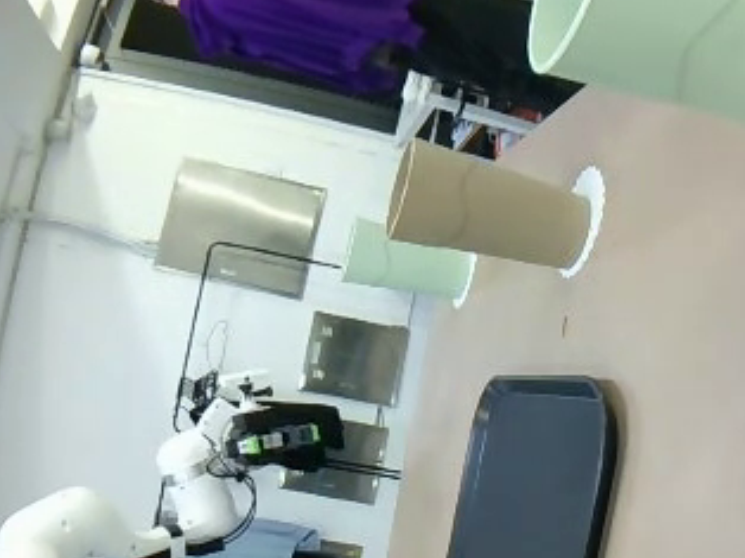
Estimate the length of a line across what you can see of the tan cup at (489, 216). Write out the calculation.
Physical size ~ 7.1 cm
Edge pixels: (480, 253), (501, 168)
Size in pixels = sqrt((501 - 480)**2 + (253 - 168)**2) = 88 px
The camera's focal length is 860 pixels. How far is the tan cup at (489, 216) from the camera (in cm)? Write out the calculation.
Distance from the camera = focal length * physical size / size in pixels = 860 * 7.1 / 88 = 69.4 cm
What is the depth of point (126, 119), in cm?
428.3
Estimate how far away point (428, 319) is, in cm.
450.1
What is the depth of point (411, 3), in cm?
225.0
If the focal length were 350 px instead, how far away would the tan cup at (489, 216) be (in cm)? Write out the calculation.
Distance from the camera = focal length * physical size / size in pixels = 350 * 7.1 / 88 = 28.2 cm
